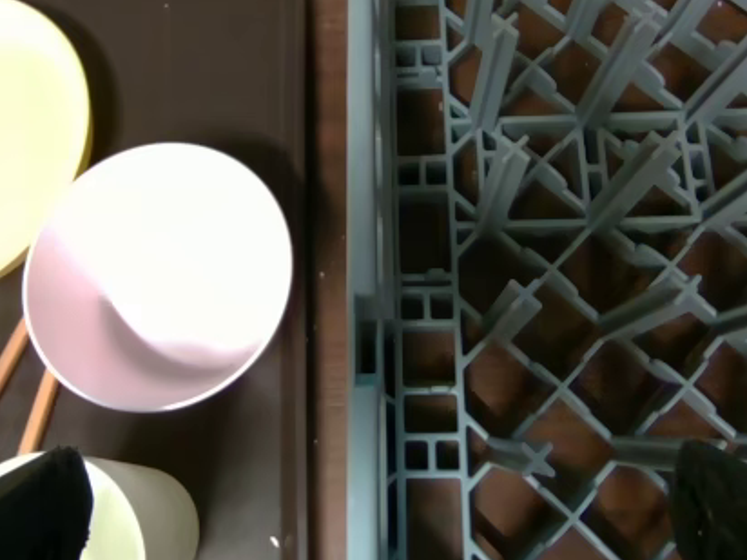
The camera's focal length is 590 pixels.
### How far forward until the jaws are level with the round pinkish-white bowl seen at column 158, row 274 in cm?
19.8 centimeters

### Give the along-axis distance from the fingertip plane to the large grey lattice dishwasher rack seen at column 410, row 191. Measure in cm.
20.9 centimeters

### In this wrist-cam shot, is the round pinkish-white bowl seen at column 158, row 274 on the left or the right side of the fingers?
Left

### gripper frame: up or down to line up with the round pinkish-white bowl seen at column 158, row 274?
Down

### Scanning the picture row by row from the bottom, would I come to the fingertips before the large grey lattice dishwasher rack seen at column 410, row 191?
Yes

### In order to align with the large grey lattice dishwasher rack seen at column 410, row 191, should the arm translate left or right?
Right

